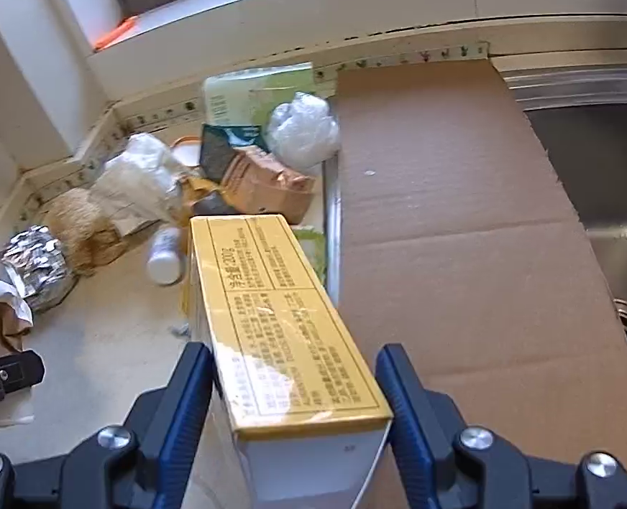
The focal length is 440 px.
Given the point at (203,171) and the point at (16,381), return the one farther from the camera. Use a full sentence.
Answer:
Out of the point at (203,171) and the point at (16,381), the one further from the camera is the point at (203,171).
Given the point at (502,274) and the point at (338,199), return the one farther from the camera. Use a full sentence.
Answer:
Out of the point at (502,274) and the point at (338,199), the one further from the camera is the point at (338,199).
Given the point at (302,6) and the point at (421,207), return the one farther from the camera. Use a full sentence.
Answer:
Out of the point at (302,6) and the point at (421,207), the one further from the camera is the point at (302,6).
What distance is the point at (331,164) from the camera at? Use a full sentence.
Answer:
As far as I can tell, the point at (331,164) is 350 mm from the camera.
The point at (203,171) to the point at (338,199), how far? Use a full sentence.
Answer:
Between the point at (203,171) and the point at (338,199), the distance is 116 mm.
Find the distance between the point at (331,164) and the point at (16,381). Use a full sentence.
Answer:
The Euclidean distance from the point at (331,164) to the point at (16,381) measures 273 mm.
